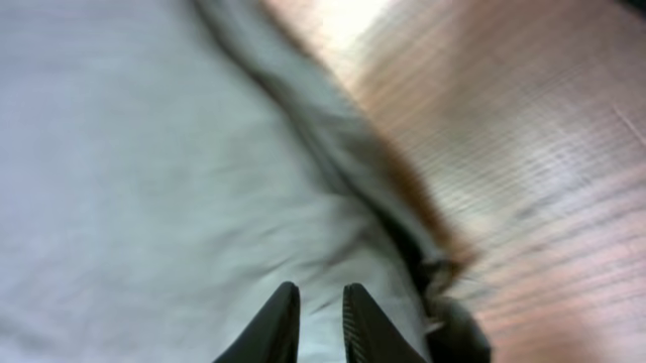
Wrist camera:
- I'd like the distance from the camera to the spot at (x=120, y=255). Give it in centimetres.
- Roughly 23.8 cm
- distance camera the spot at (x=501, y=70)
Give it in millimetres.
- Roughly 110 mm
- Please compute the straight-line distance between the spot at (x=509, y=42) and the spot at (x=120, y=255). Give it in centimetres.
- Roughly 26.6 cm
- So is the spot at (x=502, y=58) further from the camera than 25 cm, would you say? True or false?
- False
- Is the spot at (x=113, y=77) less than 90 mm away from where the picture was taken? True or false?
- False
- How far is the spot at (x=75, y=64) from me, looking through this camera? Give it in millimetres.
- Roughly 159 mm
